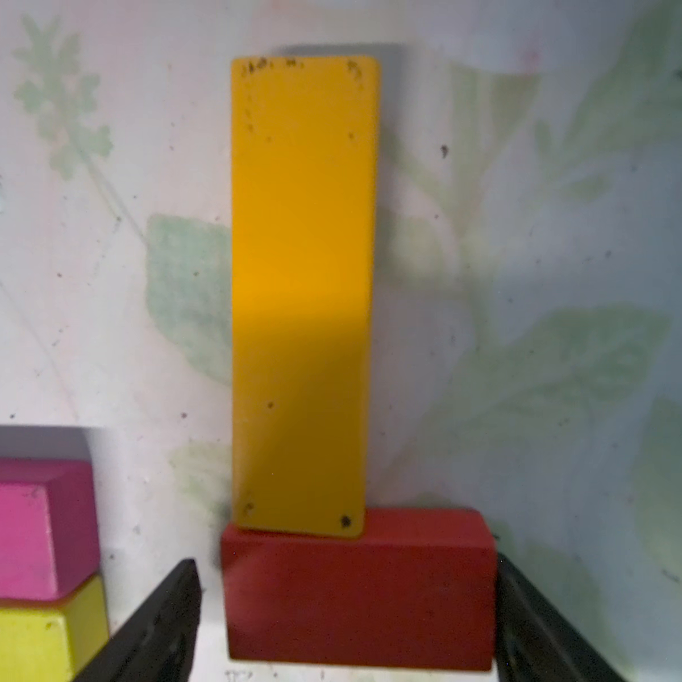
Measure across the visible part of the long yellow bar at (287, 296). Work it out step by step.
Physical size: about 2.8 cm
Edges: (232, 296), (370, 296)
Size in the image = 370 - 232 = 138 px
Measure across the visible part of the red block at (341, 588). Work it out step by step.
Physical size: about 5.9 cm
Edges: (224, 588), (494, 590)
Size in the image = sqrt((494 - 224)^2 + (590 - 588)^2) = 270 px
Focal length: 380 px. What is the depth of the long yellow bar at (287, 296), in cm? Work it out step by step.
Depth = focal length * physical size / size in the image = 380 * 2.8 / 138 = 7.7 cm
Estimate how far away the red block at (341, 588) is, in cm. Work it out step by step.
Depth = focal length * physical size / size in the image = 380 * 5.9 / 270 = 8.3 cm
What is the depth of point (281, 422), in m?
0.08
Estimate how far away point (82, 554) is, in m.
0.10
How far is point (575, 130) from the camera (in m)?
0.08
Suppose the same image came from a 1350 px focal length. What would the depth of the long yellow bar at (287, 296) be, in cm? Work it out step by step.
Depth = focal length * physical size / size in the image = 1350 * 2.8 / 138 = 27.4 cm
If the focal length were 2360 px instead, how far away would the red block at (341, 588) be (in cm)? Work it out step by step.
Depth = focal length * physical size / size in the image = 2360 * 5.9 / 270 = 51.6 cm
